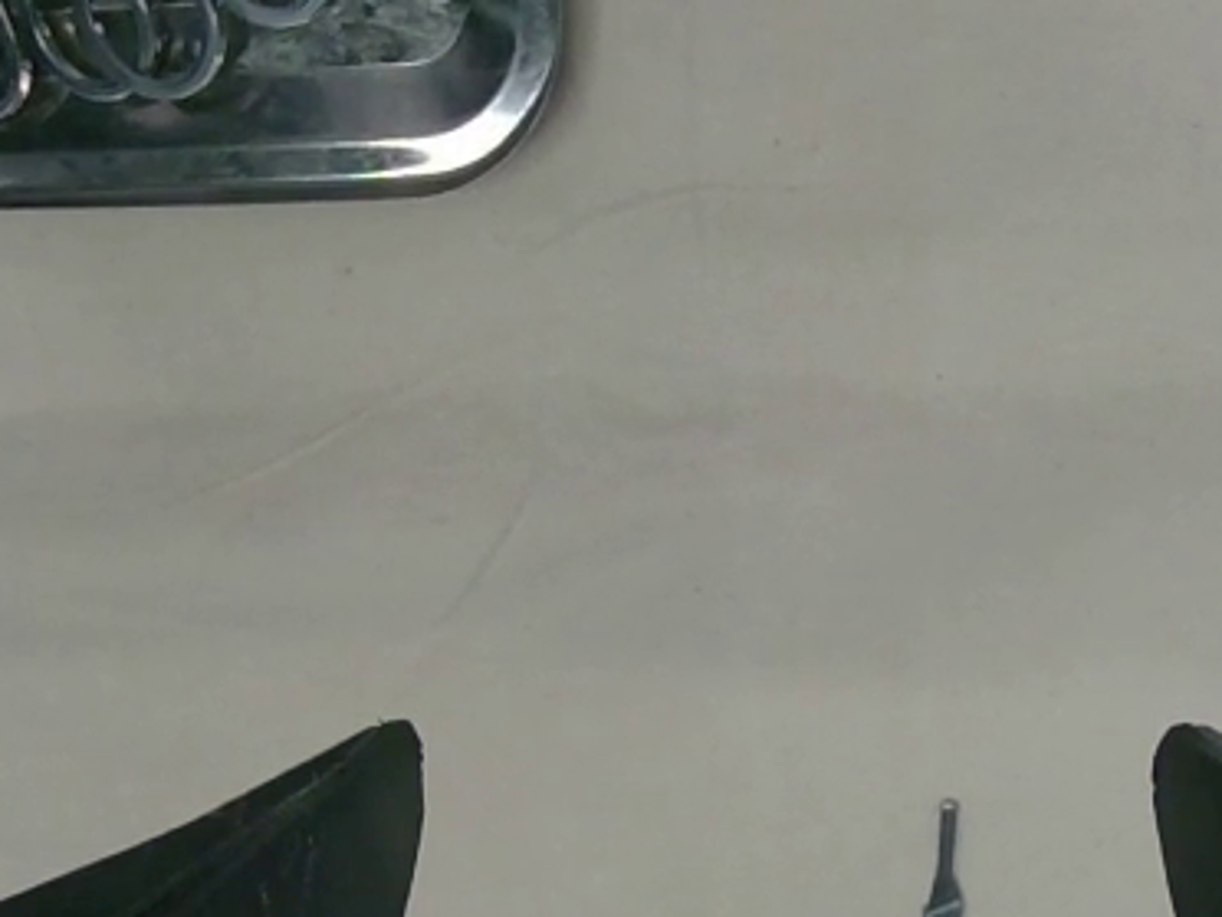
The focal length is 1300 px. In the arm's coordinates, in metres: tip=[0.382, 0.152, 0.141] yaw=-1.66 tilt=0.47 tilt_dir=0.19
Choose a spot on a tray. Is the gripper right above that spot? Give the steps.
Tray: pixel (395, 93)
Where the gripper would land: (878, 430)
Gap right in the image ~ -0.093 m
Gap up in the image ~ 0.065 m
Image right, in the arm's axes = (cos(yaw), sin(yaw)) = (cos(-1.66), sin(-1.66)) = (-0.089, -0.996)
Image up, in the arm's axes = (-sin(yaw), cos(yaw)) = (0.996, -0.089)
Move = gap right * image right + gap up * image up = -0.093 * (-0.089, -0.996) + 0.065 * (0.996, -0.089) = (0.073, 0.087) m
New position = tip + move = (0.382, 0.152) + (0.073, 0.087) = (0.455, 0.239) m
Length of the move = sqrt(0.073**2 + 0.087**2) = 0.114 m
Lined up (within 0.02 m)? 0.114 >= 0.02, so no
